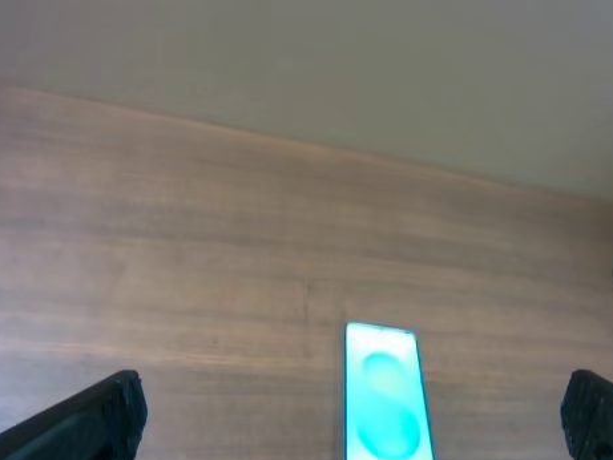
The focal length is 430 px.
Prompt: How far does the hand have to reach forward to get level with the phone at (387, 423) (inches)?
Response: about 6.5 in

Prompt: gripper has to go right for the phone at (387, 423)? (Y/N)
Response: Y

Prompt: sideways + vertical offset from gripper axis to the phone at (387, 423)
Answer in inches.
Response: 0.9 in to the right and 7.9 in down

